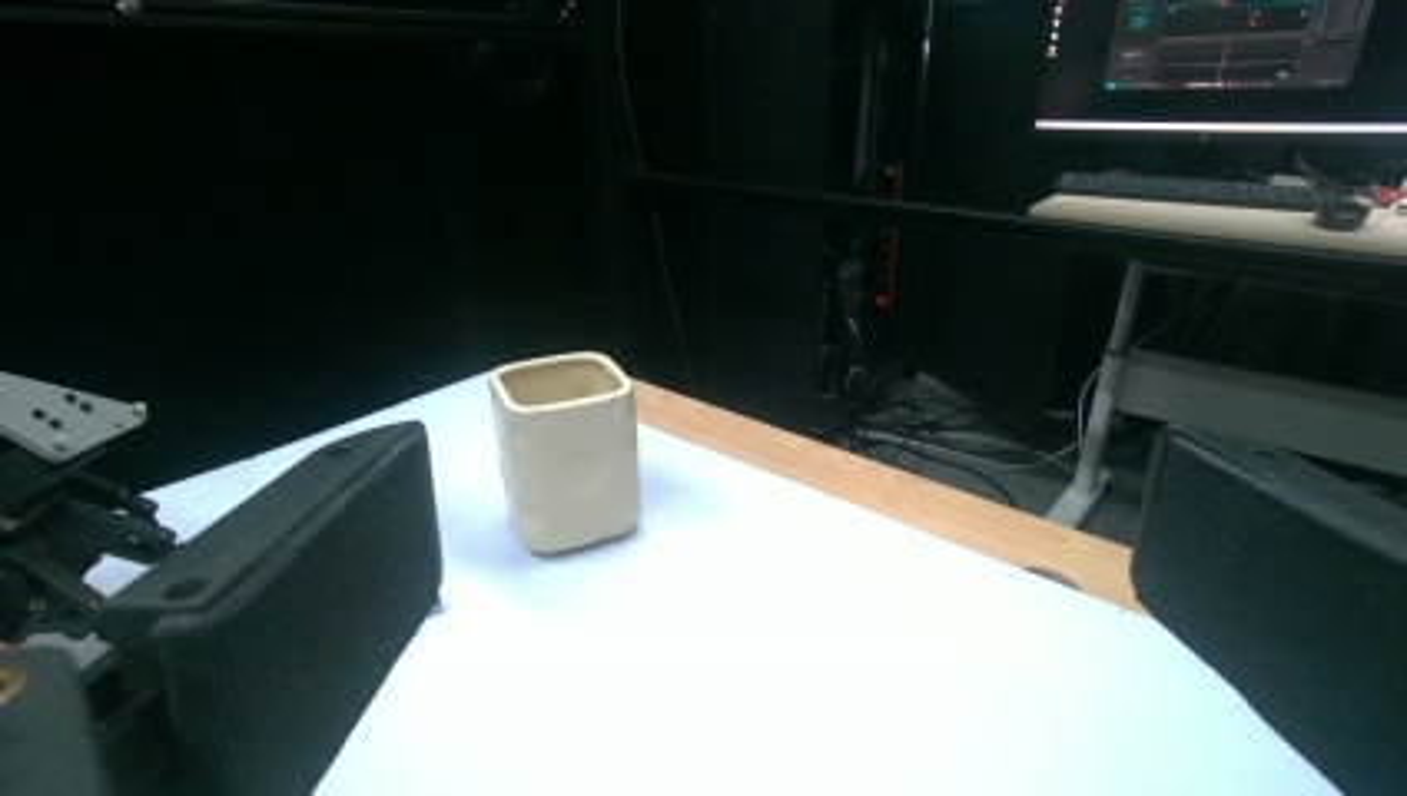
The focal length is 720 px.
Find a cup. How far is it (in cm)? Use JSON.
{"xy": [565, 452], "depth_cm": 43.5}
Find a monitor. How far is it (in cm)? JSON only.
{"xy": [1239, 58], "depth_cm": 131.1}
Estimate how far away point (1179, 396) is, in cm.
156.2
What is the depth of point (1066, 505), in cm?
165.6
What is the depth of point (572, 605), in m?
0.43
